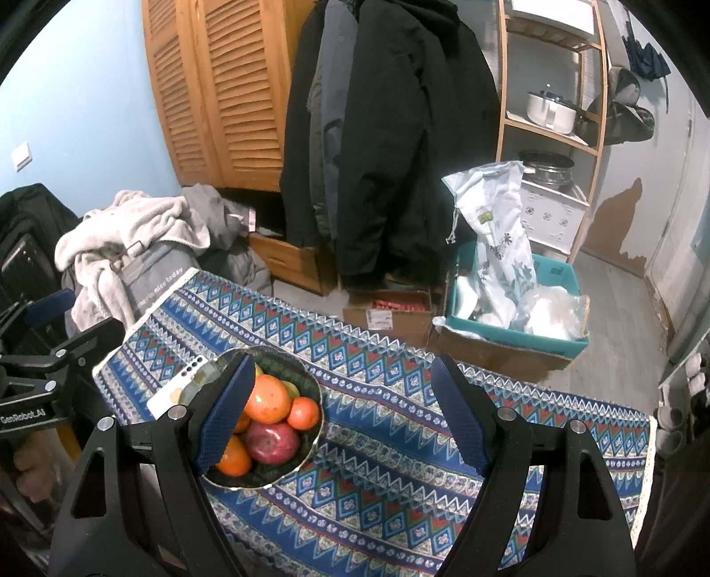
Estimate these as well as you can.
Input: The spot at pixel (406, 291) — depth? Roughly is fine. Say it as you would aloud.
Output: Eight hundred eighty-two millimetres
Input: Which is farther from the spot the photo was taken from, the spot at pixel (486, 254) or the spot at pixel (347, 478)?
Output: The spot at pixel (486, 254)
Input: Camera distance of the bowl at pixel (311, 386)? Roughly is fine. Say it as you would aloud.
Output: Three hundred eighty-four millimetres
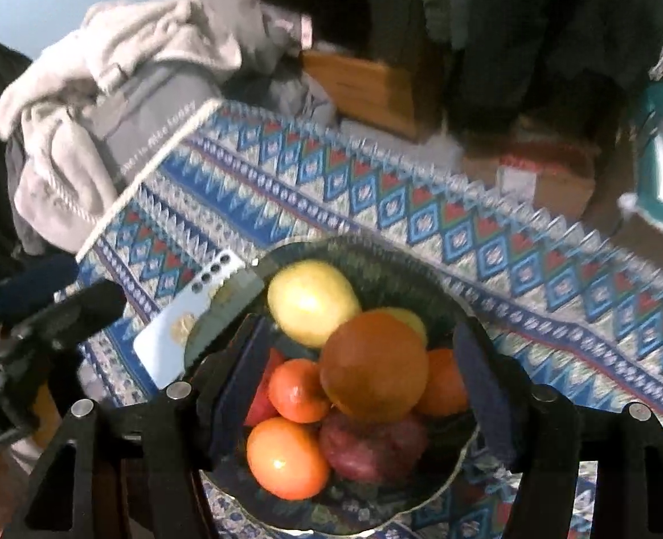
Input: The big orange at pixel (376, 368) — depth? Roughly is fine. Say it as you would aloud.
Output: One hundred eighty-three millimetres
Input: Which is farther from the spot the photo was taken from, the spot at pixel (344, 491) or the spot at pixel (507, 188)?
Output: The spot at pixel (507, 188)
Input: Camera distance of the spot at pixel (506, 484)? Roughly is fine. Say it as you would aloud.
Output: One hundred ninety-three millimetres
